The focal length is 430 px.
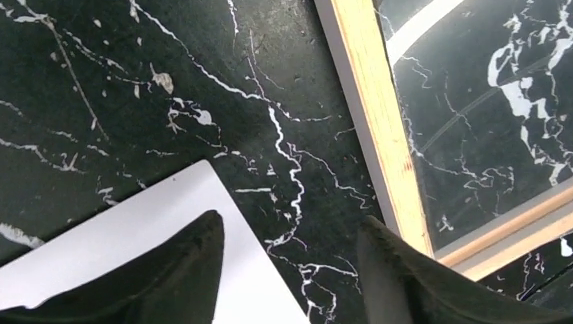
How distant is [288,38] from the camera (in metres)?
0.177

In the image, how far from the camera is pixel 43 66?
0.155 meters

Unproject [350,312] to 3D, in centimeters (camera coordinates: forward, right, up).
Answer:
(27.4, 4.1, -9.6)

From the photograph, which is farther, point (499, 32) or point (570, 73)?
point (570, 73)

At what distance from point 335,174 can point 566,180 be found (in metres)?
0.170

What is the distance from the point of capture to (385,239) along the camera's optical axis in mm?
112

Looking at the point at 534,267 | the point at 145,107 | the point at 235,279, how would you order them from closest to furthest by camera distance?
1. the point at 145,107
2. the point at 235,279
3. the point at 534,267

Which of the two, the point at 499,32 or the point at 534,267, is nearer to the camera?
the point at 499,32

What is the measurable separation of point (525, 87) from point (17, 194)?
248mm

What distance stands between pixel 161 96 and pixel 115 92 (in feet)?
0.056

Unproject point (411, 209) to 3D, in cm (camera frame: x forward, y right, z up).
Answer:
(21.7, 6.3, -2.4)

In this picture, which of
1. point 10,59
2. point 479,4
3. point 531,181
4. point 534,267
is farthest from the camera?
point 534,267

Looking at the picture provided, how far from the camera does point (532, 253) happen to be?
1.007 ft

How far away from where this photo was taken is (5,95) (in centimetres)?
15.6

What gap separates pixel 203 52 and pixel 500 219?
21.4 cm

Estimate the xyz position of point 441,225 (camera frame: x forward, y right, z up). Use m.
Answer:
(0.261, 0.095, -0.039)

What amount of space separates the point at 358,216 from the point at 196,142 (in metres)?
0.100

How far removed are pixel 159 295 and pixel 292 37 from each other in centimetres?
12.6

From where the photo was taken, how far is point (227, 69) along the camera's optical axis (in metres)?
0.176

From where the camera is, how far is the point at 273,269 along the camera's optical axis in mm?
236

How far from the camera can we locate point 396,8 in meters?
0.184

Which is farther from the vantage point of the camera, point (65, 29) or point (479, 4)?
point (479, 4)

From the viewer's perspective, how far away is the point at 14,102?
6.22 inches
